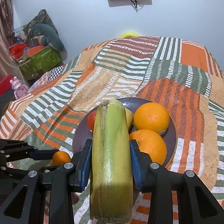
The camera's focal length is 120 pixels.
I want to know how far the long yellow-green cut stalk at (111, 160) is from the camera.
(A) 26 centimetres
(B) 8 centimetres
(C) 15 centimetres
(D) 5 centimetres
Answer:
(B) 8 centimetres
How far off is the point at (110, 184) from whoever took this picture?
(A) 7 centimetres
(B) 4 centimetres
(C) 2 centimetres
(D) 5 centimetres
Answer:
(A) 7 centimetres
Can you tell how far the point at (93, 95) is from the camera?
(A) 93 centimetres
(B) 155 centimetres
(C) 34 centimetres
(D) 56 centimetres
Answer:
(C) 34 centimetres
Quick sanity check: the point at (156, 38) more than 23 centimetres out from the camera?
(A) Yes
(B) No
Answer:
(A) Yes
The point at (110, 184) from the long yellow-green cut stalk at (111, 160), distance? No need to be exact.
Answer:
2 centimetres
Find the distance between the point at (93, 95) and the point at (69, 171).
(A) 14 centimetres
(B) 7 centimetres
(C) 28 centimetres
Answer:
(C) 28 centimetres
Depth of the point at (114, 122) from the viewer?
(A) 11 centimetres
(B) 3 centimetres
(C) 2 centimetres
(D) 6 centimetres
Answer:
(A) 11 centimetres
